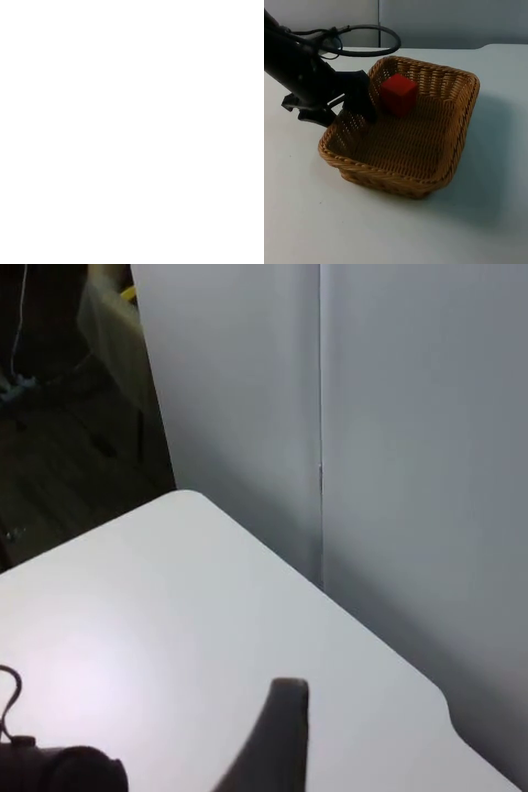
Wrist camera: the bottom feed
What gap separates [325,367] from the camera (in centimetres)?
62.0

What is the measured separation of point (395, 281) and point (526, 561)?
233 millimetres

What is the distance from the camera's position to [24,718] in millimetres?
690

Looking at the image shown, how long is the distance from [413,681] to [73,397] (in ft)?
8.24

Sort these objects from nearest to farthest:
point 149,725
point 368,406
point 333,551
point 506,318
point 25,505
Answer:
point 506,318, point 368,406, point 149,725, point 333,551, point 25,505

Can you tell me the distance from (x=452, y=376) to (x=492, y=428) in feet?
0.16

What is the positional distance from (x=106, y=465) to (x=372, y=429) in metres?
2.04

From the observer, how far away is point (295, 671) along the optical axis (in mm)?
719

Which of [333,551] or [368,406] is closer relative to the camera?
[368,406]

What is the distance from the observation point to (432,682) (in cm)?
72.6

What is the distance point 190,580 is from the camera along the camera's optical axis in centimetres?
82.6

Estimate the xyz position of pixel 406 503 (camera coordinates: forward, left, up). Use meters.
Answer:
(0.611, -0.130, 0.023)

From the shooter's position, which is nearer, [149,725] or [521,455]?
[521,455]

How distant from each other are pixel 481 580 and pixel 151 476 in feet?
6.49

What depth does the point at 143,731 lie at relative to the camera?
67.2 cm

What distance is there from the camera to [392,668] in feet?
2.35

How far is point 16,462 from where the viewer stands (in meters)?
2.55

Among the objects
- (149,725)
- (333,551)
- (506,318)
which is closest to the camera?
(506,318)

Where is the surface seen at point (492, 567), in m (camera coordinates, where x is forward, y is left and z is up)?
(0.551, -0.189, -0.032)

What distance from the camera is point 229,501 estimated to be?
0.96 m

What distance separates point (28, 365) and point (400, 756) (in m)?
2.52

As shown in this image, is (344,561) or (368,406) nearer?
(368,406)

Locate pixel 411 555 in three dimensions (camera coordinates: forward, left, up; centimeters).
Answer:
(64.6, -14.4, -2.7)
